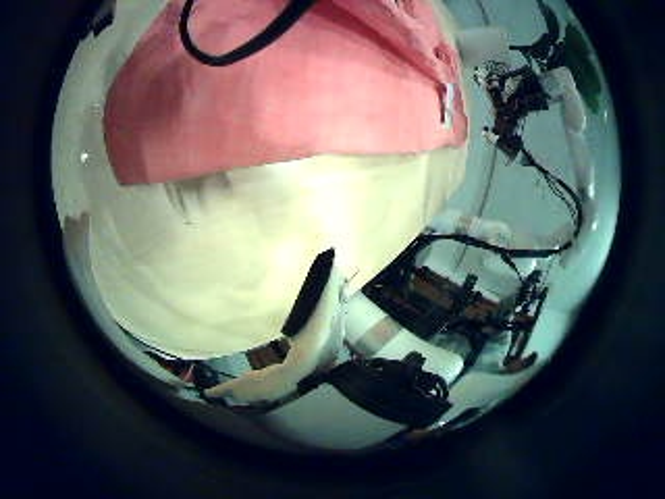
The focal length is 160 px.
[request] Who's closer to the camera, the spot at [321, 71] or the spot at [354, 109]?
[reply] the spot at [321, 71]
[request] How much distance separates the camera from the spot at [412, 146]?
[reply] about 8.4 inches
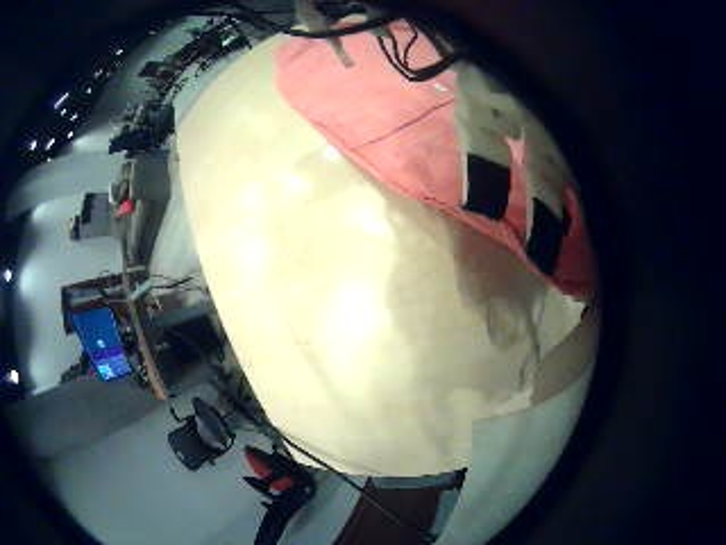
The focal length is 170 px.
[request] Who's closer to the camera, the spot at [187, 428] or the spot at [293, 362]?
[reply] the spot at [293, 362]
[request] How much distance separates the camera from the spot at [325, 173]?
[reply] about 4.4 inches
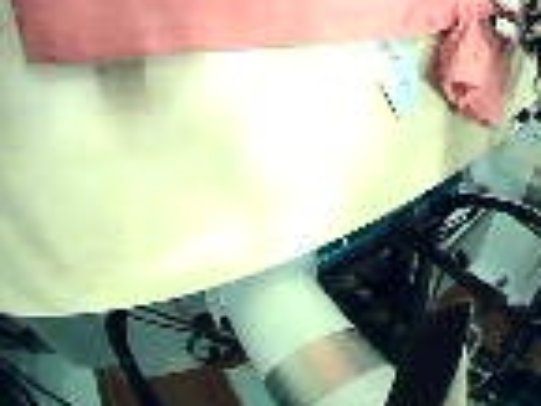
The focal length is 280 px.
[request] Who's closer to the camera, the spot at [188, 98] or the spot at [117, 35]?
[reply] the spot at [117, 35]
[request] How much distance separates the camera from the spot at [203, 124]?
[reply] about 6.6 inches
